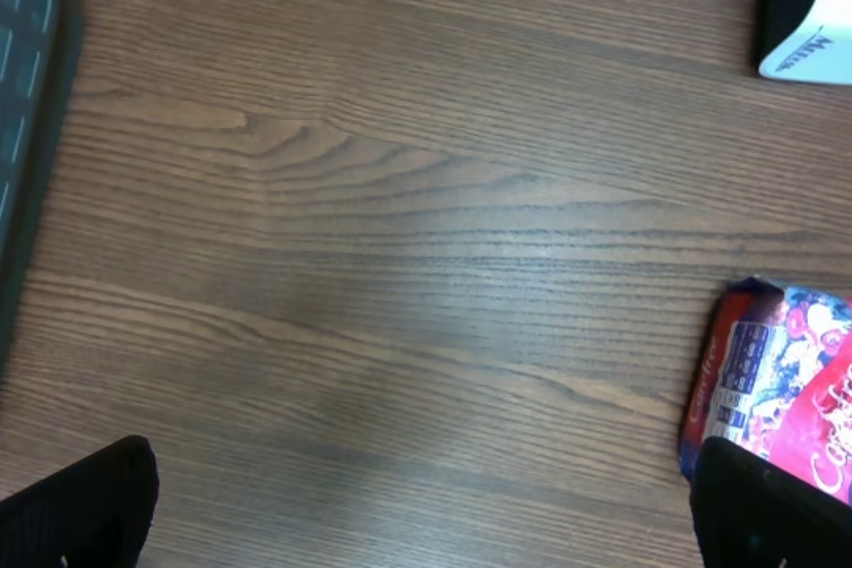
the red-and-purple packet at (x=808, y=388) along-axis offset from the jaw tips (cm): 14.5
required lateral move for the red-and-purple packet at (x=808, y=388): right
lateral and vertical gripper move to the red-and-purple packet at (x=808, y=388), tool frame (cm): right: 20.7 and down: 9.4
